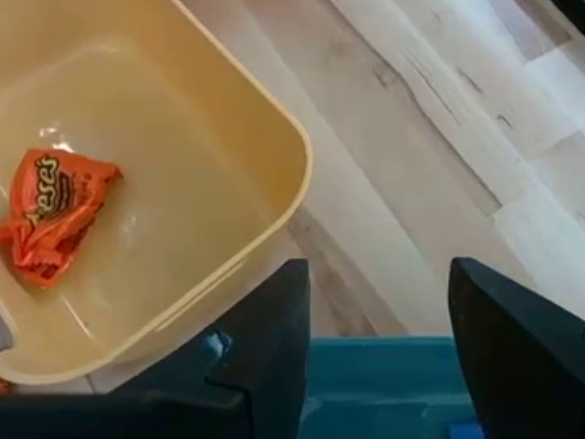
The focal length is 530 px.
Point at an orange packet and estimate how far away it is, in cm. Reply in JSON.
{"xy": [59, 189], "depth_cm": 26.5}
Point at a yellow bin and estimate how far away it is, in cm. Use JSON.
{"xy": [80, 67], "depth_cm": 31.5}
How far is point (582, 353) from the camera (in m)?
0.066
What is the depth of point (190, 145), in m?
0.300
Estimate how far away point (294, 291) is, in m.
0.088
